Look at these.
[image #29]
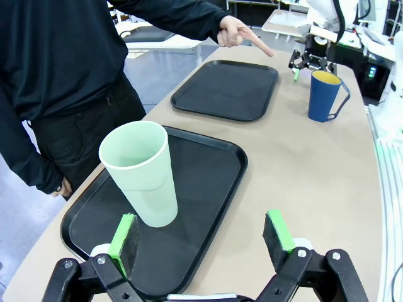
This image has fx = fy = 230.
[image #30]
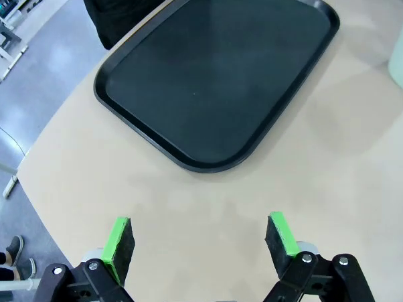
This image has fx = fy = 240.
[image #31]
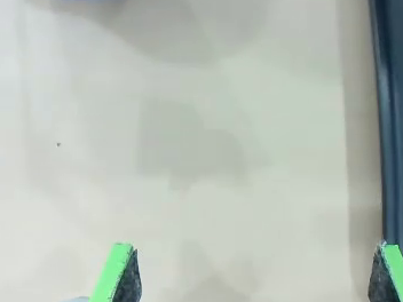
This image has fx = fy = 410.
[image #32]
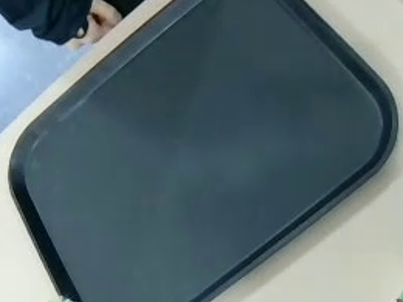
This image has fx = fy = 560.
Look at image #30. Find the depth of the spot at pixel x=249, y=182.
24.9 centimetres

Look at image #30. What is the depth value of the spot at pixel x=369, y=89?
25.5 centimetres

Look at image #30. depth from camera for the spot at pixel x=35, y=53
203.9 centimetres

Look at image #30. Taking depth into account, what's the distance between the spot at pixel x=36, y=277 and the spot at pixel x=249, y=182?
163.0 centimetres

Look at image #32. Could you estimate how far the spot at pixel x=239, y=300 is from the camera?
45.5 centimetres

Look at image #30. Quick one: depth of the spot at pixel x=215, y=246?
23.3 centimetres

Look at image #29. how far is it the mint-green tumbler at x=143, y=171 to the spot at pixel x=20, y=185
210.6 centimetres

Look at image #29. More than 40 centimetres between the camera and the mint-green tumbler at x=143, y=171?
No

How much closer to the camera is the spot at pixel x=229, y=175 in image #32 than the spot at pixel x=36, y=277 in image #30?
65.9 centimetres

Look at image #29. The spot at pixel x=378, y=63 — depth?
197.4 centimetres

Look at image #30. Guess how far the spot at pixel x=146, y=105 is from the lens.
30.7 centimetres

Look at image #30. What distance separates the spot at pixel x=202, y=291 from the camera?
21.8 centimetres

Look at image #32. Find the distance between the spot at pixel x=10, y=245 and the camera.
56.4 centimetres

